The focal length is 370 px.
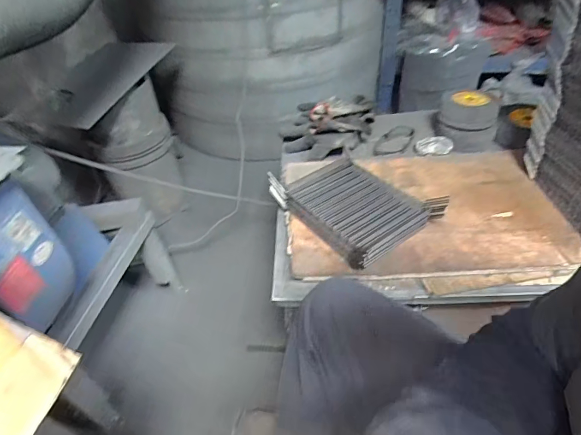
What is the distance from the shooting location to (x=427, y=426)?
28.5 cm

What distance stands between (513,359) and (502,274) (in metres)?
0.361

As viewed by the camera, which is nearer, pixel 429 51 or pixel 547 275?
pixel 547 275

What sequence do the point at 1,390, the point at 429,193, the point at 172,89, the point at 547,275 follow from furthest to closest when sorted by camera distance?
the point at 172,89, the point at 429,193, the point at 547,275, the point at 1,390

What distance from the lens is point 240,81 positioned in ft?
4.842

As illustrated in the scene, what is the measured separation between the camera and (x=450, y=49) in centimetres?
170.0

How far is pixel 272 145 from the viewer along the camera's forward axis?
178.9 cm

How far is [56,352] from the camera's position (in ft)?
1.052

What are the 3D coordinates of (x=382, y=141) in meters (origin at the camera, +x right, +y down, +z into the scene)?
(0.246, -0.204, 0.990)

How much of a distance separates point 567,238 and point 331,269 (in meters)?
0.467

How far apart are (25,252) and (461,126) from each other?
96.7 centimetres

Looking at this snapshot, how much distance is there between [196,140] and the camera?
5.902 ft

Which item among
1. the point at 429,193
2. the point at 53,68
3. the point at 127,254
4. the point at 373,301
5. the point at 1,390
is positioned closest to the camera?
the point at 1,390

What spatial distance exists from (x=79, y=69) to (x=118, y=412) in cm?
124.7

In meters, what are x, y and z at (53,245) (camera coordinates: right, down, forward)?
(-0.398, 0.047, 0.618)

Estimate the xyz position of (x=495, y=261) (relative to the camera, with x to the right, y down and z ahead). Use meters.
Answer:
(0.378, 0.081, 0.677)

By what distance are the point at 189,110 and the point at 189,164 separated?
0.837 feet

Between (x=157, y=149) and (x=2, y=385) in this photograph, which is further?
(x=157, y=149)

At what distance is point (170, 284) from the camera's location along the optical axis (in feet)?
4.033

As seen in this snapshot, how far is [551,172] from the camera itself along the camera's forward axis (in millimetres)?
800

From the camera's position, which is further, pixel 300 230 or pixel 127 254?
pixel 127 254

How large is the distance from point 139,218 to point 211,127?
2.718ft

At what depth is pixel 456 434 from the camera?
28.2cm
